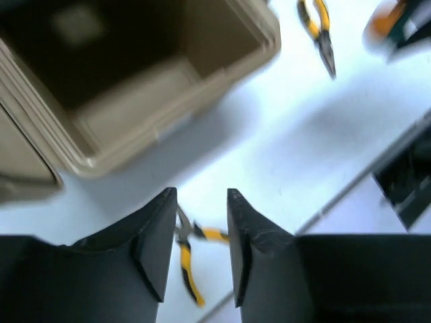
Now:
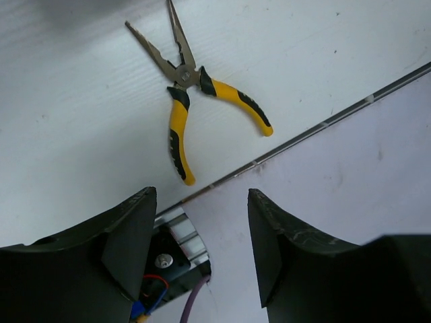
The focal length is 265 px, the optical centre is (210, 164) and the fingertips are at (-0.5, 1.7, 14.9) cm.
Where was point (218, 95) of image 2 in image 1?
[207, 237]
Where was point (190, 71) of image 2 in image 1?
[187, 226]
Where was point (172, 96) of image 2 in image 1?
[179, 244]
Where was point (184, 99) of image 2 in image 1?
[186, 244]
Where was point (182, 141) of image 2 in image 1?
[191, 274]
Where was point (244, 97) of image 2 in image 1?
[224, 234]
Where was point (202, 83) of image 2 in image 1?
[195, 230]
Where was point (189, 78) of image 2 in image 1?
[187, 230]
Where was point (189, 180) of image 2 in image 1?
[200, 302]
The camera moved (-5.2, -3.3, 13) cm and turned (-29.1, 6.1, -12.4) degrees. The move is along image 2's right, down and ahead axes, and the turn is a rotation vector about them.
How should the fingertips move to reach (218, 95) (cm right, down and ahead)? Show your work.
In image 1: (207, 237)
Lens distortion: small
With the camera's turn undone = (207, 237) rotated by (29.1, -6.1, 12.4) degrees = (178, 95)
Parallax in x = 178 - 218 = -40 px
Pixels from centre = 178 - 210 = -32 px
Depth = (focal length * move right - pixels from centre * move ahead) / parallax = (265 * (-5.2) - (-32) * 13) / (-40) = (-1378 - (-416)) / (-40) = -962 / (-40) = 24.1 cm
Right of the camera = (x - centre x) * depth / focal length = (218 - 210) * 24.1 / 265 = 0.7 cm
Down from the camera = (y - centre y) * depth / focal length = (95 - 164) * 24.1 / 265 = -6.3 cm
Offset = (right, down, depth) - fingertips = (0.7, -6.3, 24.1) - (-0.5, 1.7, 14.9) = (1.2, -8.0, 9.2) cm
Would closing now pinch that exact spot? no
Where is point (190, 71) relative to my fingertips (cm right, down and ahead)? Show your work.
In image 1: (187, 226)
Lens distortion: small
With the camera's turn undone = (187, 226) rotated by (29.1, -6.1, 12.4) degrees = (159, 79)
Parallax in x = 159 - 190 = -31 px
Pixels from centre = 159 - 210 = -51 px
Depth = (focal length * move right - pixels from centre * move ahead) / parallax = (265 * (-5.2) - (-51) * 13) / (-31) = (-1378 - (-663)) / (-31) = -715 / (-31) = 23.1 cm
Right of the camera = (x - centre x) * depth / focal length = (190 - 210) * 23.1 / 265 = -1.7 cm
Down from the camera = (y - centre y) * depth / focal length = (71 - 164) * 23.1 / 265 = -8.1 cm
Offset = (right, down, depth) - fingertips = (-1.7, -8.1, 23.1) - (-0.5, 1.7, 14.9) = (-1.2, -9.8, 8.2) cm
Would closing now pinch that exact spot? no
